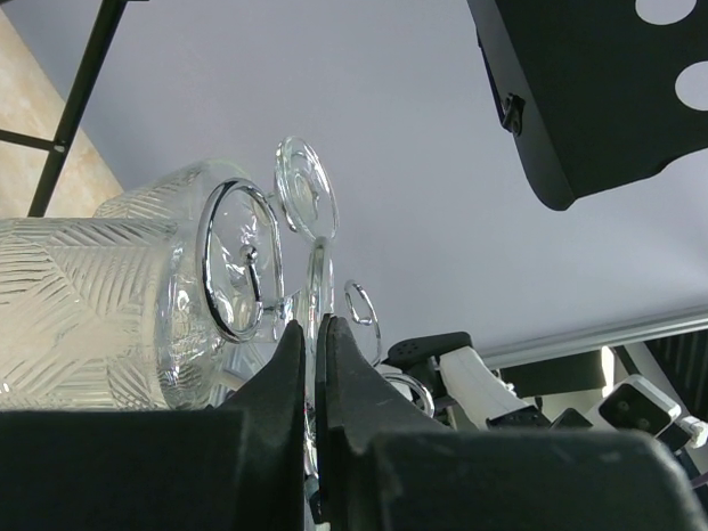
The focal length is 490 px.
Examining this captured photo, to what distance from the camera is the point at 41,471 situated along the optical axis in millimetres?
30

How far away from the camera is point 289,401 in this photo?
83mm

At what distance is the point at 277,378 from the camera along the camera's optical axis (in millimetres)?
94

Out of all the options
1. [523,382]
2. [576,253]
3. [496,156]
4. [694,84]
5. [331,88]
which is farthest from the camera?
[523,382]

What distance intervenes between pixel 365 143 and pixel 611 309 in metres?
0.568

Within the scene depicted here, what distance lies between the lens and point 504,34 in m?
0.240

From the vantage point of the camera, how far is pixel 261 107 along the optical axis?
0.667 m

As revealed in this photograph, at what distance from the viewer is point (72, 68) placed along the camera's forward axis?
0.615 m

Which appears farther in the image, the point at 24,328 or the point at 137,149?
the point at 137,149

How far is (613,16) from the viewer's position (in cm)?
22.3

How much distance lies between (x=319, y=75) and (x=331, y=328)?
57.5 centimetres

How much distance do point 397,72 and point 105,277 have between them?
59.9 cm

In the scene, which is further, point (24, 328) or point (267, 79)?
point (267, 79)

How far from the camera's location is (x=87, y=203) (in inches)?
23.00

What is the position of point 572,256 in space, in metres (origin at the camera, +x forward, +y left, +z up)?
(0.845, -0.363, 0.014)

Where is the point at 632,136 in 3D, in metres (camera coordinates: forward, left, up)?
(0.210, -0.114, 0.053)

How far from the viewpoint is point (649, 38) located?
0.217 meters

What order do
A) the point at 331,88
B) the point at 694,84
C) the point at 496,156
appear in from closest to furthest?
the point at 694,84 < the point at 331,88 < the point at 496,156

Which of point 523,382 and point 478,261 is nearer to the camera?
point 478,261

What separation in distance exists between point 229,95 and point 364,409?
0.649 m

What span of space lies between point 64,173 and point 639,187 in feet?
2.600

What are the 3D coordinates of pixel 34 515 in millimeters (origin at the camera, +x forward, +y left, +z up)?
(29, 20, -15)

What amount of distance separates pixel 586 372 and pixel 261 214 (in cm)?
112.0
